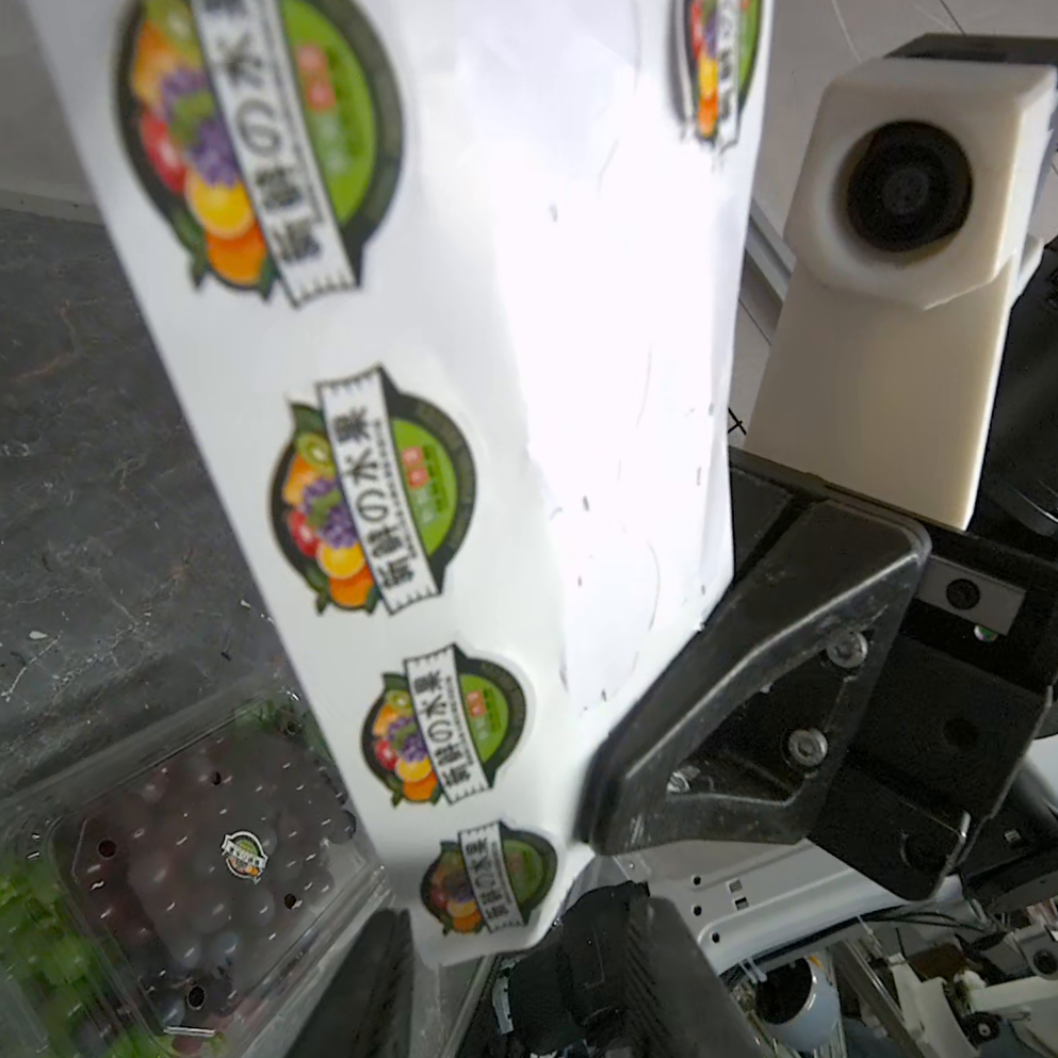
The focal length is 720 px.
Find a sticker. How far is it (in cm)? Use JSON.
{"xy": [257, 79], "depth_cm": 5.1}
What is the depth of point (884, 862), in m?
0.15
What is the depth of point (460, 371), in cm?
6.6
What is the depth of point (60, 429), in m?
0.52
